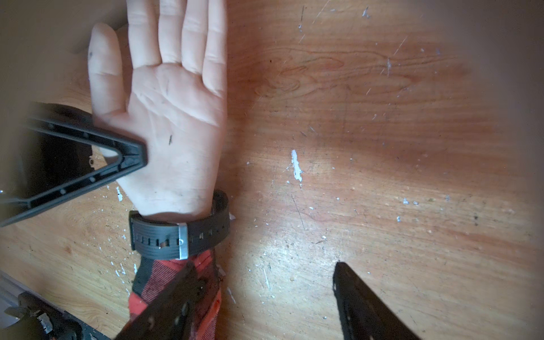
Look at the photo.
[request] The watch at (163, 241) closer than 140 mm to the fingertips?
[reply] Yes
